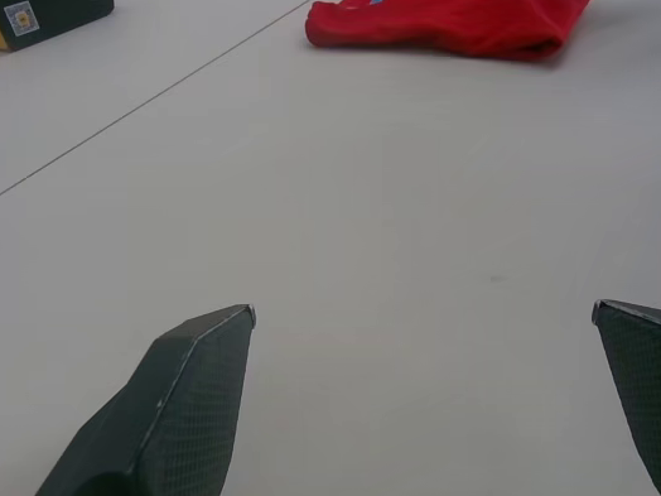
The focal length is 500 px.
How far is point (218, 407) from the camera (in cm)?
7.8
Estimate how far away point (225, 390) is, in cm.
8.1
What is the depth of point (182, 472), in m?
0.064
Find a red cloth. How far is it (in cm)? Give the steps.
Pixel: (505, 20)
Endpoints: (308, 18), (578, 18)
Apparent size = 578 - 308 = 270 px
Physical size ~ 22.2 cm
Depth = focal length * physical size / apparent size = 500 * 22.2 / 270 = 41.1 cm
